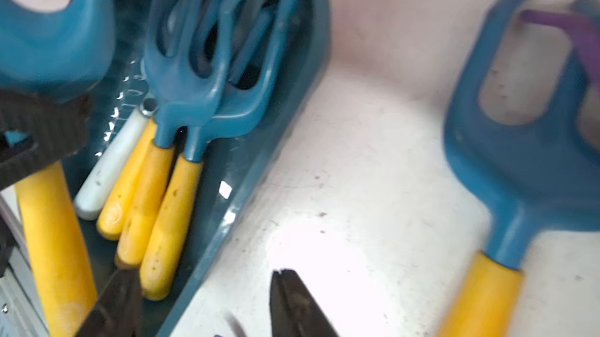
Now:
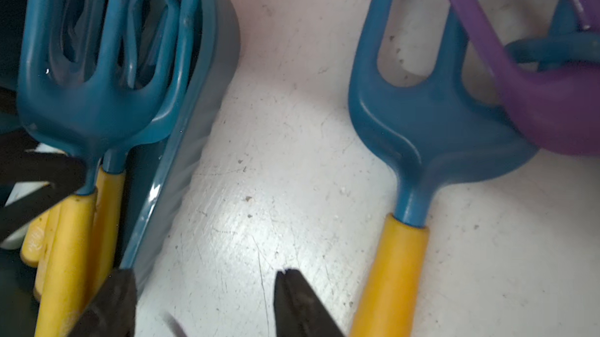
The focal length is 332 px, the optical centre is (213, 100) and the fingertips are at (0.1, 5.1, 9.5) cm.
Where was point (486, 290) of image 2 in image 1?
out of view
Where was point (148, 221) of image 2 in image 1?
[218, 222]
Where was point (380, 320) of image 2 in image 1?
out of view
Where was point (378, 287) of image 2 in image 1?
[461, 323]
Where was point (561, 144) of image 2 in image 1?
out of view
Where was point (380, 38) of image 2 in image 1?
[484, 72]
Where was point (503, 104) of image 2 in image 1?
out of view
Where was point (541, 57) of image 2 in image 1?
out of view
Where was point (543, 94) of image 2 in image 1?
out of view
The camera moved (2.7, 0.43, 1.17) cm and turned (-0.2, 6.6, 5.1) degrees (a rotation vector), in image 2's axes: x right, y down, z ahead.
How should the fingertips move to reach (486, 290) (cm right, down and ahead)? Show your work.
Same point in image 1: out of view, so can't triangulate
Estimated depth ≈ 14.8 cm
Right of the camera ≈ 12.2 cm
Down from the camera ≈ 7.9 cm
From the fingertips = (right, down, depth) - fingertips = (12.2, 7.9, 14.8) - (0.1, 5.1, 9.5) = (12.1, 2.8, 5.3) cm
Would the fingertips close on that exact spot? no
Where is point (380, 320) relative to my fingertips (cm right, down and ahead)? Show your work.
Same point in image 1: out of view, so can't triangulate
Estimated depth ≈ 15.1 cm
Right of the camera ≈ 7.6 cm
Down from the camera ≈ 9.3 cm
From the fingertips = (right, down, depth) - fingertips = (7.6, 9.3, 15.1) - (0.1, 5.1, 9.5) = (7.5, 4.2, 5.6) cm
Would the fingertips close on that exact spot? no
